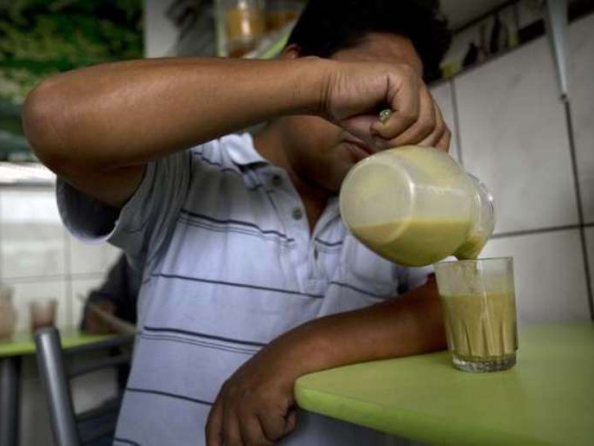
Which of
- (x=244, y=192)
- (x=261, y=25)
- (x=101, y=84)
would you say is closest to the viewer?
(x=101, y=84)

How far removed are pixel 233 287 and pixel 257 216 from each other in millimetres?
104

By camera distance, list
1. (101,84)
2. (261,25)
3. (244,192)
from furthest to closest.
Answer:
(261,25) → (244,192) → (101,84)

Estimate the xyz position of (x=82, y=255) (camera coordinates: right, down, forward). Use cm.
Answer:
(-92, 14, 220)

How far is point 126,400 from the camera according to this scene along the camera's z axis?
2.33 ft

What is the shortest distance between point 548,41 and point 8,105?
1.98m

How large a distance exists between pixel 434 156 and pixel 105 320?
5.20 ft

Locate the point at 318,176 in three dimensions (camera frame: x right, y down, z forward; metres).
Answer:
(0.03, -0.07, 0.75)

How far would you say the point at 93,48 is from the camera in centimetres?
217

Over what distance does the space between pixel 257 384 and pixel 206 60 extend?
328mm

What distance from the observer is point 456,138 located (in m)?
1.19

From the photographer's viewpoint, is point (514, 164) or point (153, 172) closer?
point (153, 172)

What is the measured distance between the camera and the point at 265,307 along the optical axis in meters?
0.71

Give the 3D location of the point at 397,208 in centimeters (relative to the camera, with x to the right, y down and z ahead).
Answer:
(8, -1, 44)

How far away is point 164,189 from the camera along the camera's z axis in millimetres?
648

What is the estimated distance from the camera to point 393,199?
0.44 meters

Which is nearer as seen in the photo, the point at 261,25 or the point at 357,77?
the point at 357,77

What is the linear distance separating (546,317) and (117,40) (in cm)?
201

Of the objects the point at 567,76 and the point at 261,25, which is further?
the point at 261,25

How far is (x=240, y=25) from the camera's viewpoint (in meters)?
1.53

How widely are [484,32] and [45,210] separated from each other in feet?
5.96

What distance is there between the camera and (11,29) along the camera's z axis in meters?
2.04

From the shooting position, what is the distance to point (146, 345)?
710mm
